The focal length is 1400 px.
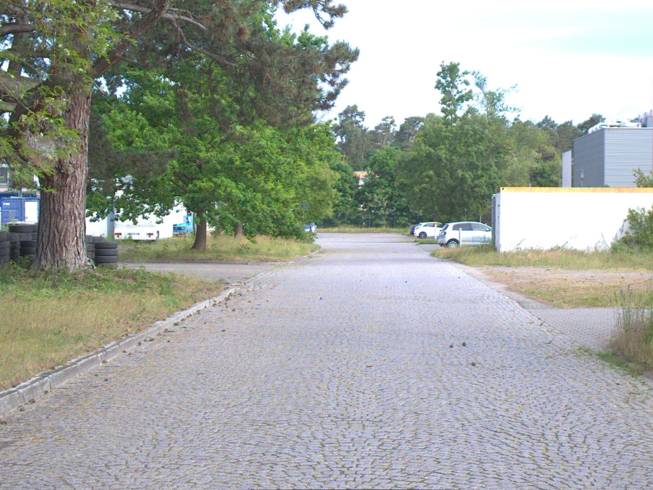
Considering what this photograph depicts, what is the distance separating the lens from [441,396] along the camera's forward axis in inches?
504

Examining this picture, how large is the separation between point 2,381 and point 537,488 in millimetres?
5821

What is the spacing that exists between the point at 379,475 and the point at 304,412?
2974 mm

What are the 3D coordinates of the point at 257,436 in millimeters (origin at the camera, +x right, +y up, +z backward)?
(-513, -1423, -10472)

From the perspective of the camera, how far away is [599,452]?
9954 millimetres

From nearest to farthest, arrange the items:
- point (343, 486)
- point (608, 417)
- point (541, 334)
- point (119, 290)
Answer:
1. point (343, 486)
2. point (608, 417)
3. point (541, 334)
4. point (119, 290)

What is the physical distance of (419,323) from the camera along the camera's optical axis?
21.4 metres

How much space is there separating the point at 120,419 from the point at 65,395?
6.81 feet

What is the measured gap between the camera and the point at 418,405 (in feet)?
39.7

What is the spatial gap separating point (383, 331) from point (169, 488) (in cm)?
1184

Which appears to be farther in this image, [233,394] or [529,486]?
[233,394]

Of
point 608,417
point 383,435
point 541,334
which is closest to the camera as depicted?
point 383,435

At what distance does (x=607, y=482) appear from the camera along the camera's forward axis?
8.75 meters

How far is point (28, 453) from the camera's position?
32.7 feet

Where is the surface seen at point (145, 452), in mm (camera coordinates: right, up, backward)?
(-1268, -1443, -9804)

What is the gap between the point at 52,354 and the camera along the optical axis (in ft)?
48.3

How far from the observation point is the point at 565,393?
43.7ft

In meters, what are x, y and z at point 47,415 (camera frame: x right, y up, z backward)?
(-2.41, -1.46, -12.14)

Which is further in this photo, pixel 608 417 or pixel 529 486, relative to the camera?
pixel 608 417

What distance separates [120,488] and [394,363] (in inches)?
297

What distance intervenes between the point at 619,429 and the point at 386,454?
96.6 inches

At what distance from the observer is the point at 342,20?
28.4m

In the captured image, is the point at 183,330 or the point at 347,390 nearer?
the point at 347,390
